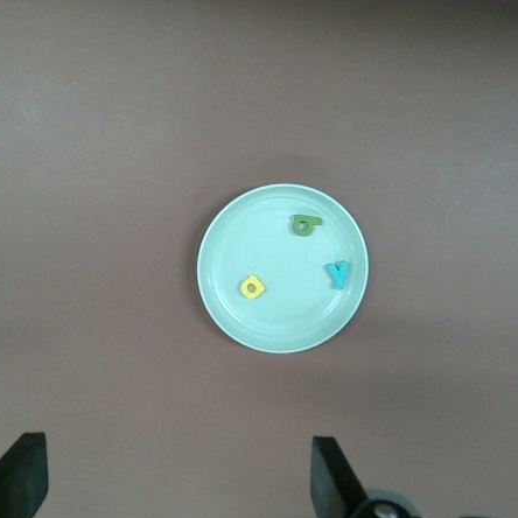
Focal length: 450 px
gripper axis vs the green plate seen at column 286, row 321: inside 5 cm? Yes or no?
No
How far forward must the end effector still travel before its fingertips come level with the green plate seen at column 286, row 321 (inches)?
15.2 in
